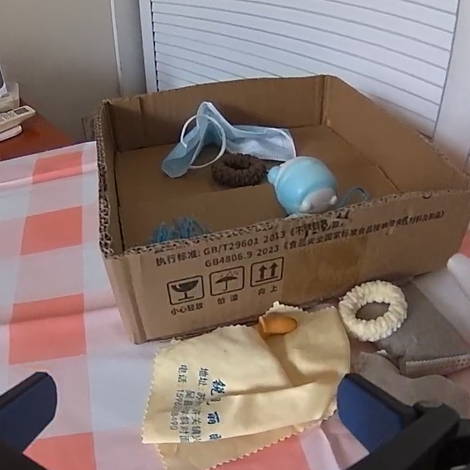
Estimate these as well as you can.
With respect to the small blue toy, is the blue face mask on the right or the left as seen in the photo?
A) right
B) left
B) left

Pick down or up: on screen, which way is the blue face mask from the yellow cloth located at (237, 390)?
A) up
B) down
A) up

To get the yellow cloth located at (237, 390) over to the blue face mask, would it have to move closer to the camera or farther from the camera?
A) farther
B) closer
A) farther

